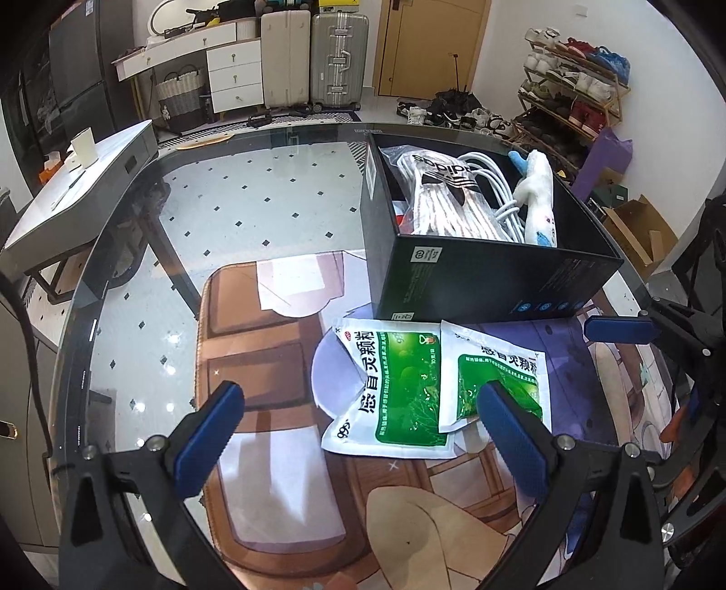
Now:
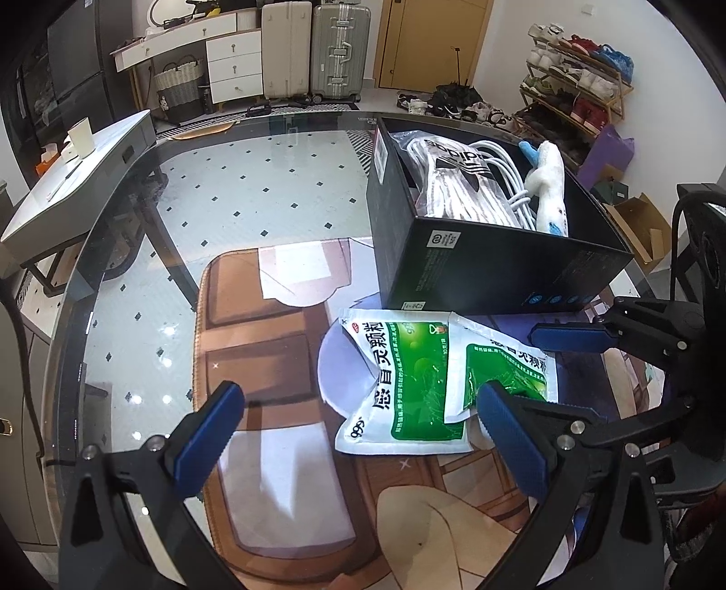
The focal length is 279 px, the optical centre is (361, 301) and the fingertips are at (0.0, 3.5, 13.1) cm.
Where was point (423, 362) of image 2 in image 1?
[409, 370]
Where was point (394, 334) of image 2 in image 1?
[383, 343]
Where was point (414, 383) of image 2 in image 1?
[400, 390]
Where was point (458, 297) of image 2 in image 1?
[447, 306]
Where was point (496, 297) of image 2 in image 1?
[485, 306]
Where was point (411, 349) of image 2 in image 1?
[399, 357]
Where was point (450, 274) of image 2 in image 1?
[437, 286]
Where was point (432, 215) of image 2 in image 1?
[415, 231]
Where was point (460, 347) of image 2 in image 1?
[452, 358]
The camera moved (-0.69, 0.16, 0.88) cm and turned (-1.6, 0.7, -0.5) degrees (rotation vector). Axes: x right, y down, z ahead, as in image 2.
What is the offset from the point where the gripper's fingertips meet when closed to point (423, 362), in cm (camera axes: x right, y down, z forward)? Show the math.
In image 1: (409, 370)
Lens distortion: small
With the camera's turn undone = (409, 370) rotated by (1.6, -0.7, 0.5) degrees = (405, 362)
Parallax in x = 405 − 423 = -18 px
Pixels from centre = 405 − 361 = 44 px
Depth = (focal length × move right − pixels from centre × move ahead) ÷ parallax = (279 × (-0.69) − 44 × 0.88) ÷ (-18) = (-192.51 − 38.72) ÷ (-18) = -231.23 ÷ (-18) = 12.8 cm
Right of the camera = (x − centre x) × depth ÷ focal length = (423 − 361) × 12.8 ÷ 279 = 2.8 cm
Down from the camera = (y − centre y) × depth ÷ focal length = (362 − 301) × 12.8 ÷ 279 = 2.8 cm
From the fingertips = (right, down, depth) − fingertips = (2.8, 2.8, 12.8) − (0.0, 3.5, 13.1) = (2.8, -0.7, -0.3) cm
Between the fingers? maybe
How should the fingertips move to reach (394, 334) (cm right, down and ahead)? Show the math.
In image 1: (383, 343)
Lens distortion: small
With the camera's turn undone = (383, 343) rotated by (1.6, -0.7, 0.5) degrees = (379, 335)
Parallax in x = 379 − 394 = -15 px
Pixels from centre = 379 − 361 = 18 px
Depth = (focal length × move right − pixels from centre × move ahead) ÷ parallax = (279 × (-0.69) − 18 × 0.88) ÷ (-15) = (-192.51 − 15.84) ÷ (-15) = -208.35 ÷ (-15) = 13.9 cm
Right of the camera = (x − centre x) × depth ÷ focal length = (394 − 361) × 13.9 ÷ 279 = 1.6 cm
Down from the camera = (y − centre y) × depth ÷ focal length = (334 − 301) × 13.9 ÷ 279 = 1.6 cm
From the fingertips = (right, down, depth) − fingertips = (1.6, 1.6, 13.9) − (0.0, 3.5, 13.1) = (1.6, -1.9, 0.8) cm
Between the fingers? maybe
